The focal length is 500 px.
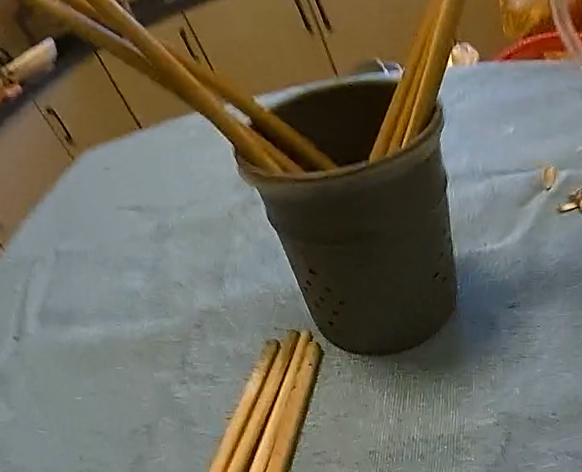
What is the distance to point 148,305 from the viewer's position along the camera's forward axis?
298 mm

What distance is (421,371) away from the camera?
20.2 cm

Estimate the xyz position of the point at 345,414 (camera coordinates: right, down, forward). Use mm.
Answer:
(24, 74, 196)

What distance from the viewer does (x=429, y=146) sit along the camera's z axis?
0.533ft

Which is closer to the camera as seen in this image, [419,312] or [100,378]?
[419,312]

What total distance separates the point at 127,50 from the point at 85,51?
1.554m

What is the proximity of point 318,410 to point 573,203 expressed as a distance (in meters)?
0.192

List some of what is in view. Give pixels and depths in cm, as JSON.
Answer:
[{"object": "dark round holder", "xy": [368, 257], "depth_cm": 18.2}]

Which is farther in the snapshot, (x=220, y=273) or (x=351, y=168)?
(x=220, y=273)

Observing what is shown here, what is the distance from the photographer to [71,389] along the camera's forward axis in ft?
0.860

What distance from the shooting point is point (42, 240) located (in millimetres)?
446

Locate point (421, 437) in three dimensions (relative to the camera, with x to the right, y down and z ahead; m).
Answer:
(0.053, 0.076, 0.177)

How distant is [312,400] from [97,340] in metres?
0.156

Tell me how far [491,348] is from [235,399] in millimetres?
120

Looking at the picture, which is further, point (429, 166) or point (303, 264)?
point (303, 264)

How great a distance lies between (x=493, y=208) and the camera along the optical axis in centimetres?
27.2

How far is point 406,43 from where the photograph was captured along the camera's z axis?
133.2cm

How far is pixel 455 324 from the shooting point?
0.217 m
